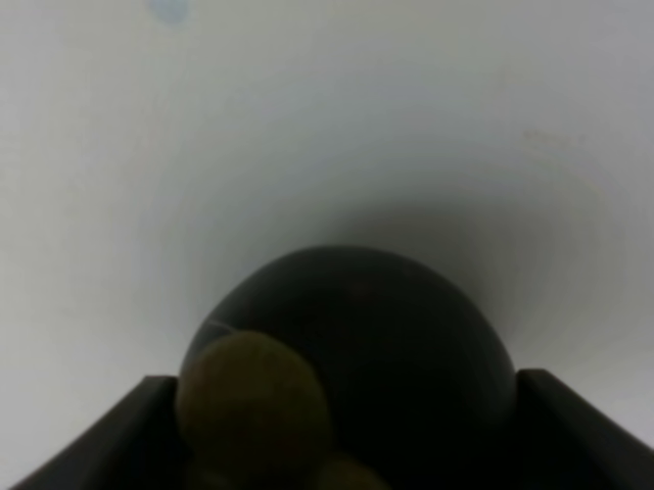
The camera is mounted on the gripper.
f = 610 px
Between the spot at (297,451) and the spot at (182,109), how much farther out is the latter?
The spot at (182,109) is 4.8 centimetres farther back.
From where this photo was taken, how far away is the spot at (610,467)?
Roughly 8.3 centimetres.
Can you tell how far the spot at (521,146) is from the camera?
Looks like 13.6 centimetres.
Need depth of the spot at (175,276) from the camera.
Estimated at 15.0 centimetres.
